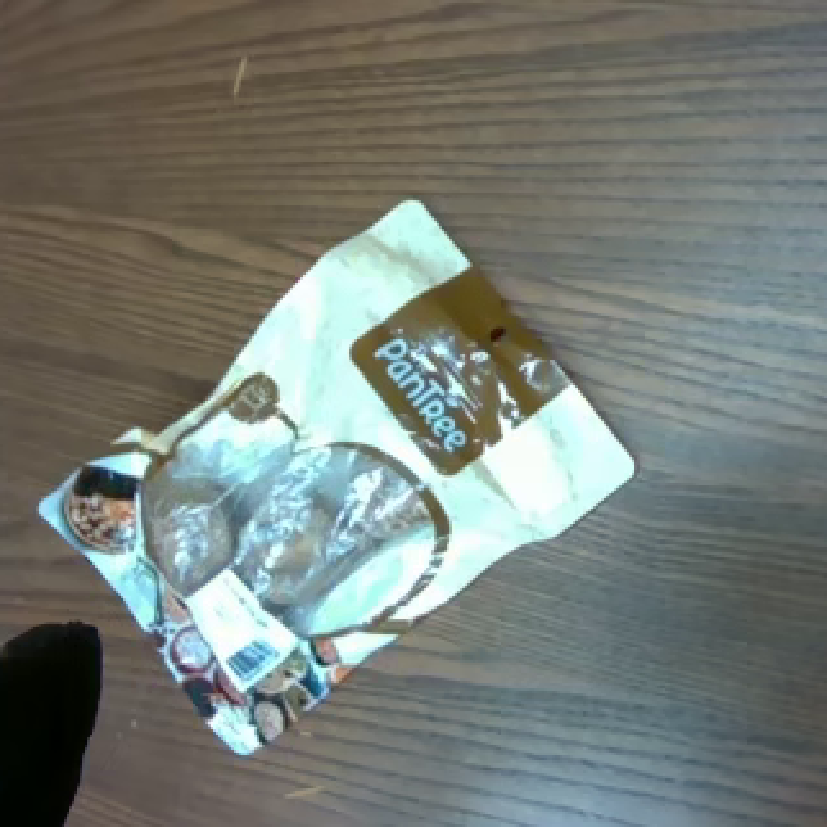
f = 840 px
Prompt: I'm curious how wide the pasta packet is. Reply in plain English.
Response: Approximately 142 mm.

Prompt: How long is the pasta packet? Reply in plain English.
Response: That's around 221 mm.

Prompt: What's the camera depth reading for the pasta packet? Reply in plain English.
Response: 347 mm.

